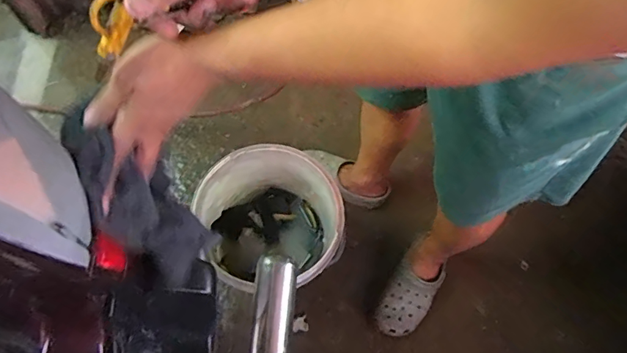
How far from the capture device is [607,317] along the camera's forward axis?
1.20m

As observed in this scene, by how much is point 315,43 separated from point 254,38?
0.224ft

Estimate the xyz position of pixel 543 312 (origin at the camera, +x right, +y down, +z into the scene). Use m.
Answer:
(0.621, 0.367, 1.273)

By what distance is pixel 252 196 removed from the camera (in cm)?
114.6

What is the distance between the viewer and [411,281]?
1128 mm

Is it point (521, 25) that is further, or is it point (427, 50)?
point (427, 50)

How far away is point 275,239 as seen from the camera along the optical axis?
1.14 m

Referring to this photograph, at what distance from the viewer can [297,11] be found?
1.182 ft

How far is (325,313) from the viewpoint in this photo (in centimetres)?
114.9

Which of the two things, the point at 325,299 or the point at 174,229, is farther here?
the point at 325,299

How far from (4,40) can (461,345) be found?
1.58 m

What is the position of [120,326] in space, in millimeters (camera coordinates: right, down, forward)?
(-221, 172, 540)

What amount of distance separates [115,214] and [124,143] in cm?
6.6

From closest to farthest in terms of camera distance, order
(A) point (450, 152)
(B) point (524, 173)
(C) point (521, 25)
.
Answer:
1. (C) point (521, 25)
2. (B) point (524, 173)
3. (A) point (450, 152)

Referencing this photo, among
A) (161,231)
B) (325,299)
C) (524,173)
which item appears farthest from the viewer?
(325,299)

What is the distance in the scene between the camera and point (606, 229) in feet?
4.22

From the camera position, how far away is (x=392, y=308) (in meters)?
1.12

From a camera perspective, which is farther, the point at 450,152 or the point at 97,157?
the point at 450,152

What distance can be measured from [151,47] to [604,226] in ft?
4.30

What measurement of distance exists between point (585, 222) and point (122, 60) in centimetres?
131.3

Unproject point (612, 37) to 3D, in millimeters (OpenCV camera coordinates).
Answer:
(143, -66, 225)

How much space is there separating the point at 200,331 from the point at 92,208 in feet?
0.88

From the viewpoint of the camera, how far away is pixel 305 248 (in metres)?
1.15
